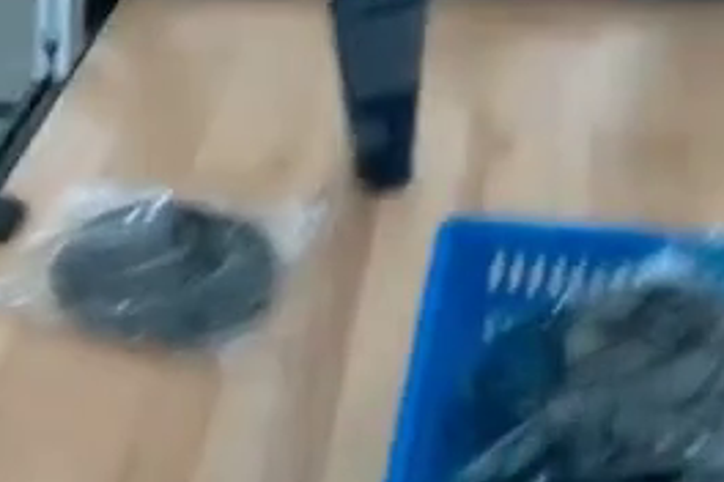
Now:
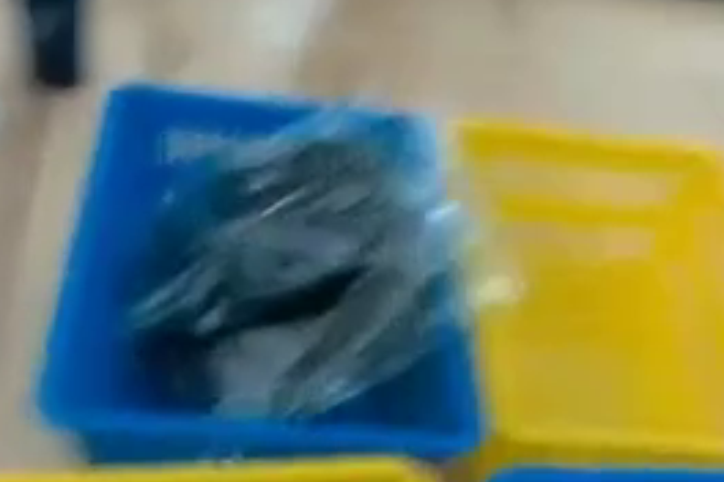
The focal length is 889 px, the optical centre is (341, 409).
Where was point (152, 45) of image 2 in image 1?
[475, 130]
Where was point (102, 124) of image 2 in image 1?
[431, 258]
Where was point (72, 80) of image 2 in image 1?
[398, 180]
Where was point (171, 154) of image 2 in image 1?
[494, 282]
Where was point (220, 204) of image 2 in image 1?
[550, 354]
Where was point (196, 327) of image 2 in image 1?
out of view
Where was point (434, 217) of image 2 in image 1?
out of view
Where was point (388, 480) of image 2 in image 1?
out of view
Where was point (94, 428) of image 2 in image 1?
out of view
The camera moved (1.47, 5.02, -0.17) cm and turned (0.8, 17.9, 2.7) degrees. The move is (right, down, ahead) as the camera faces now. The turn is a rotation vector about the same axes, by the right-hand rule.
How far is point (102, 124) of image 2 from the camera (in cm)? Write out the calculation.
Match in image 1: (431, 258)
Lens distortion: small
Corrected for the turn = (431, 258) rotated by (-0.8, -17.9, -2.7) degrees = (143, 271)
Shift in y = 271 - 124 = 147 px
Pixels from centre = 271 - 409 = -138 px
Depth = (focal length * move down - pixels from centre * move ahead) / shift = (889 * 5.02 - (-138) * (-0.17)) / 147 = (4462.78 - 23.46) / 147 = 4439.32 / 147 = 30.2 cm
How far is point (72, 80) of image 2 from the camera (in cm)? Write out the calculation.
Match in image 1: (398, 180)
Lens distortion: small
Corrected for the turn = (398, 180) rotated by (-0.8, -17.9, -2.7) degrees = (105, 191)
Shift in y = 191 - 80 = 111 px
Pixels from centre = 191 - 409 = -218 px
Depth = (focal length * move down - pixels from centre * move ahead) / shift = (889 * 5.02 - (-218) * (-0.17)) / 111 = (4462.78 - 37.06) / 111 = 4425.72 / 111 = 39.9 cm
